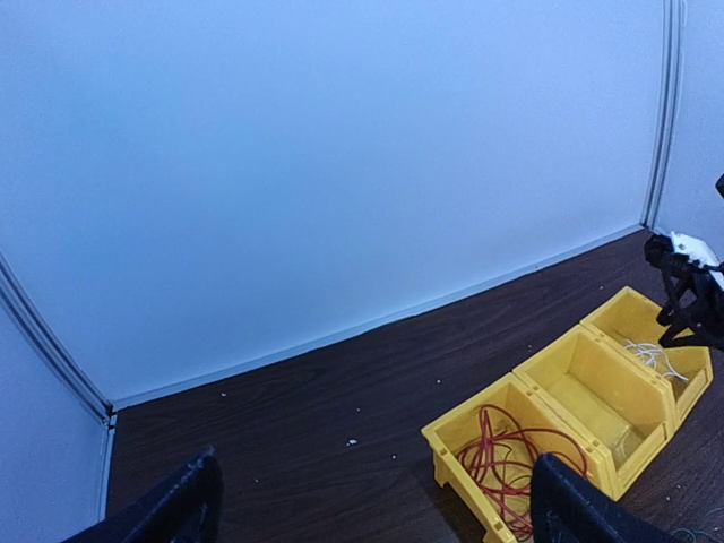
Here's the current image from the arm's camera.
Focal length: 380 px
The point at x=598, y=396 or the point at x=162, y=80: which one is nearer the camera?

the point at x=162, y=80

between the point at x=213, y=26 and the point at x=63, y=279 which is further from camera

the point at x=63, y=279

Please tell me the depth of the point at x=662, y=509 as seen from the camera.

~0.278 m

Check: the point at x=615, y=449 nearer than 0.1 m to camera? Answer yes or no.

no

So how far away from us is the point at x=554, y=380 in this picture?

~0.444 m

